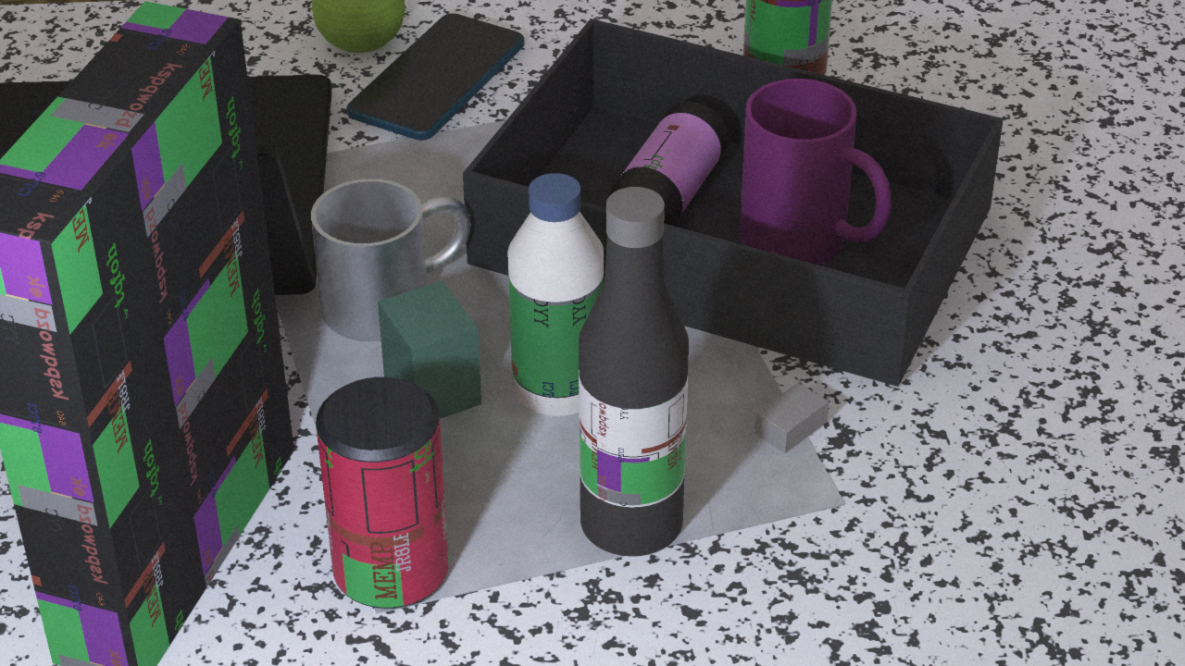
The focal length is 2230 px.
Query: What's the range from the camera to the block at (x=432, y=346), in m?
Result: 1.33
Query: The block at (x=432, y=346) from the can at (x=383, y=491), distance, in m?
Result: 0.16
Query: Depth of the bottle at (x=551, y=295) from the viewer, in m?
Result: 1.31
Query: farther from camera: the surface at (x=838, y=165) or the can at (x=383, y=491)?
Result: surface at (x=838, y=165)
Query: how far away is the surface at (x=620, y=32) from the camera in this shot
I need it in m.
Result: 1.56
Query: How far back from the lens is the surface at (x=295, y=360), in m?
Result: 1.41
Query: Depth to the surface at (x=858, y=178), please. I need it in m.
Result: 1.55
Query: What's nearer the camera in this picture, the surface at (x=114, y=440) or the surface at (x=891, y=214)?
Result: surface at (x=114, y=440)
